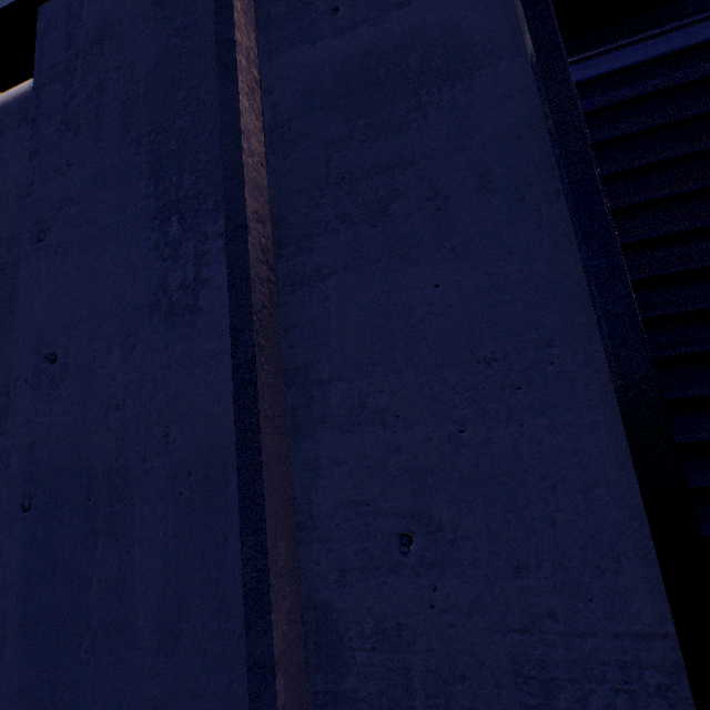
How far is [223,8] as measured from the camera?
1295 mm

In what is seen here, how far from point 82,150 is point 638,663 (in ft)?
7.67

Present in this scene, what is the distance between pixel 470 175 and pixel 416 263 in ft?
1.07

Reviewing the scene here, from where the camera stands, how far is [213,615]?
0.92m

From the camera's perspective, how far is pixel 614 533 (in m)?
0.89

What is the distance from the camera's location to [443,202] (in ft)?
3.76

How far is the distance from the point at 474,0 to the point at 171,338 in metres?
1.53

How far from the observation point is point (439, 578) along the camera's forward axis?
980 millimetres

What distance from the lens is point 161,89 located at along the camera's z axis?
1.29 meters

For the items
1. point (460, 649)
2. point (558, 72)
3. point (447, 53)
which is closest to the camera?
point (460, 649)

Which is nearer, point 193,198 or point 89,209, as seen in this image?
point 193,198

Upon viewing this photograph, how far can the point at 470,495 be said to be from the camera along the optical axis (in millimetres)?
991

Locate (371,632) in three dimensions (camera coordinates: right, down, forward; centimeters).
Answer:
(5, 79, 101)

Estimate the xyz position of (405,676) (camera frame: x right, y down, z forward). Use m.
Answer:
(0.14, 0.87, 0.97)

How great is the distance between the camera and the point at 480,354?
1040 millimetres

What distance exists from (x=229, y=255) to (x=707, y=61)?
1.80 m

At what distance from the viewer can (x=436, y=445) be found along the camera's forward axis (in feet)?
3.40

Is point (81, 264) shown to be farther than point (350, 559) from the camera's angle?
Yes

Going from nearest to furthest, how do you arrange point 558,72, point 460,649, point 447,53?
point 460,649 → point 558,72 → point 447,53

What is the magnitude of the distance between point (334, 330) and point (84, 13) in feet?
5.71

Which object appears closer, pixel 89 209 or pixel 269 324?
pixel 269 324

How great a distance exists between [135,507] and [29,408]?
1.89 feet

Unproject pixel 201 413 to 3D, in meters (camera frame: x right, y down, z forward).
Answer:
(-0.45, 0.17, 1.03)
